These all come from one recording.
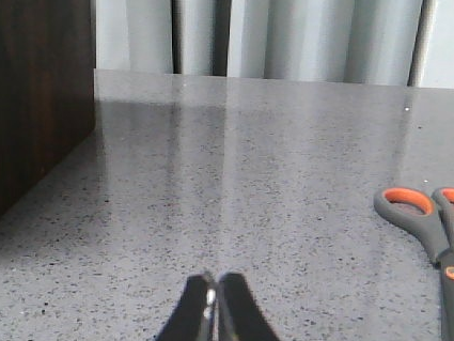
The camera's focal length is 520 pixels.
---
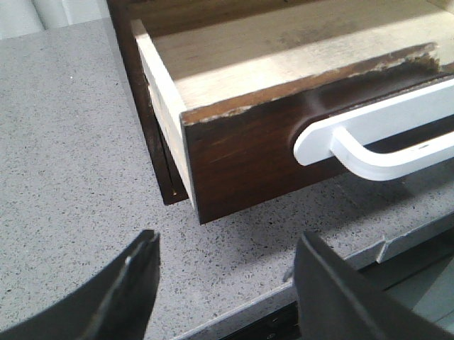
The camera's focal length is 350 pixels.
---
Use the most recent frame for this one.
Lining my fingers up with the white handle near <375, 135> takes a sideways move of 0.09 m right.
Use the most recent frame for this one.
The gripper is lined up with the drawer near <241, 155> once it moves 0.01 m right and 0.01 m up.
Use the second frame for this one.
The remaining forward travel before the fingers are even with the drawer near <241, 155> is 0.07 m.
